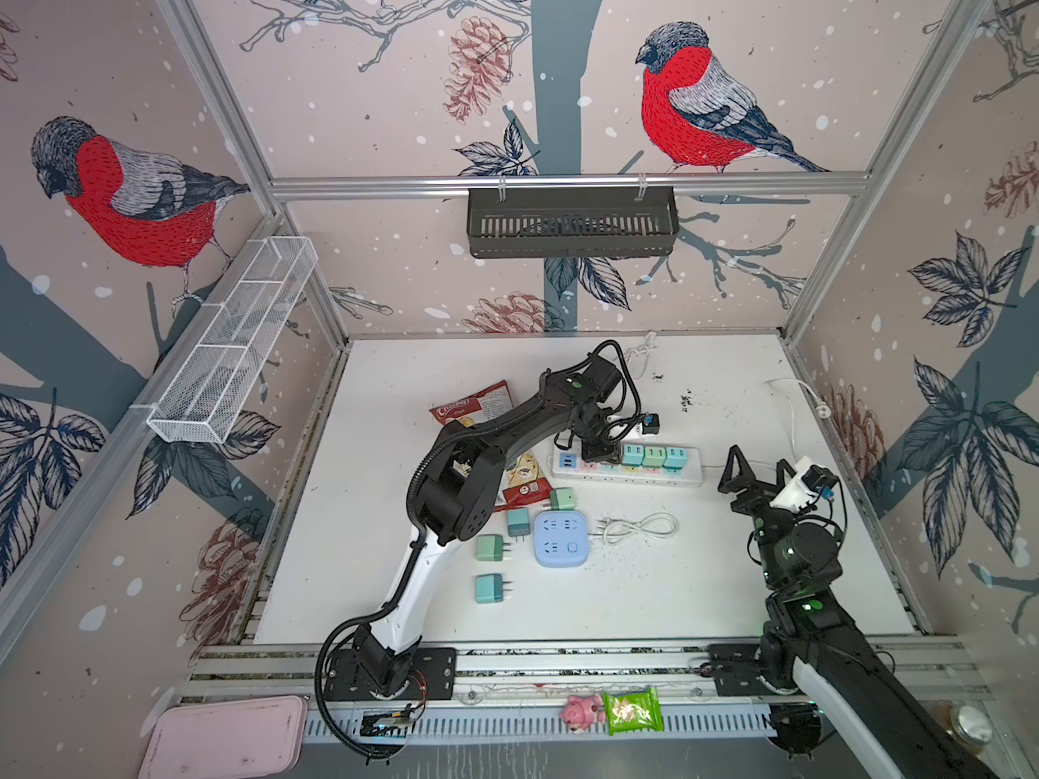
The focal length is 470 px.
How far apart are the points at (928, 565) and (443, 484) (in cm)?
86.5
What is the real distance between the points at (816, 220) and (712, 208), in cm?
23.3
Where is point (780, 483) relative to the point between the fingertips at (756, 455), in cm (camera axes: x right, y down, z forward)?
4.2, 4.8, 0.5
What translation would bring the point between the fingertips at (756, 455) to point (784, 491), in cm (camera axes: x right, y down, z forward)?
-0.5, 3.5, -10.1
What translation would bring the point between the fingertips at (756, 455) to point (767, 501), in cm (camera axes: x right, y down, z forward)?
-2.5, 5.3, -9.1
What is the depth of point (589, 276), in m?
1.155
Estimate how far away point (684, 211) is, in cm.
102.2
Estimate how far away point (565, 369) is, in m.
0.809
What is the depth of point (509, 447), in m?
0.606
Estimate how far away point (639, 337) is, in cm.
124.2
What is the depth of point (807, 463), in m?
0.677
